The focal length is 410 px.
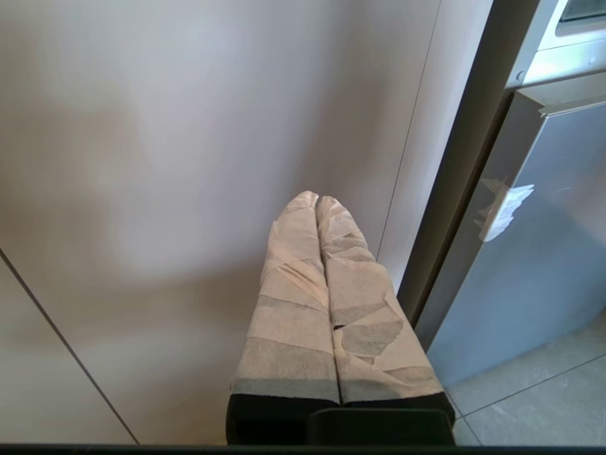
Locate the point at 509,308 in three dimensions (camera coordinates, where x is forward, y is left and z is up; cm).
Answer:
(81.5, -39.4, -15.5)

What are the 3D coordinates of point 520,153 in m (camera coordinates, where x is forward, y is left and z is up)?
(0.496, -0.251, 0.086)

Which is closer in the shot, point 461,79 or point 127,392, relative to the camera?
point 461,79

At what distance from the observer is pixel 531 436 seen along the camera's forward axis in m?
0.996

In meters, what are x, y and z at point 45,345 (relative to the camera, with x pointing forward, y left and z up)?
(0.501, 0.327, -0.149)

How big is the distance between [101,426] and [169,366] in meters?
0.194

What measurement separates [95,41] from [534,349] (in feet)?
4.098

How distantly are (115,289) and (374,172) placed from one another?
13.81 inches

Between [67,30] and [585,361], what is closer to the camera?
[67,30]

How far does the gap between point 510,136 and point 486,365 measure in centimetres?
74.9

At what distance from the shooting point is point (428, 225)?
692 millimetres

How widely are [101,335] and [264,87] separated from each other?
15.21 inches

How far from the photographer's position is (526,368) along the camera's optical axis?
1115 mm

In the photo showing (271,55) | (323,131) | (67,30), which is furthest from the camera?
(323,131)

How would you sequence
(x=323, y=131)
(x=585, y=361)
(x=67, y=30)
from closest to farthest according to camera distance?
(x=67, y=30), (x=323, y=131), (x=585, y=361)

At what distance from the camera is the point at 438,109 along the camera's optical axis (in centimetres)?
50.2

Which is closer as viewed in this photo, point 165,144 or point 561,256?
point 165,144

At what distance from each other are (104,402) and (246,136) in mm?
516

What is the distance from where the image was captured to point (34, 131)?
0.328 meters

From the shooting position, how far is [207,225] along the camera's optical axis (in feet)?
1.562

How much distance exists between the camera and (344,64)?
40.8cm

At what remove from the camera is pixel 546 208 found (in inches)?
23.49

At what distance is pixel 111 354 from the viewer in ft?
1.865
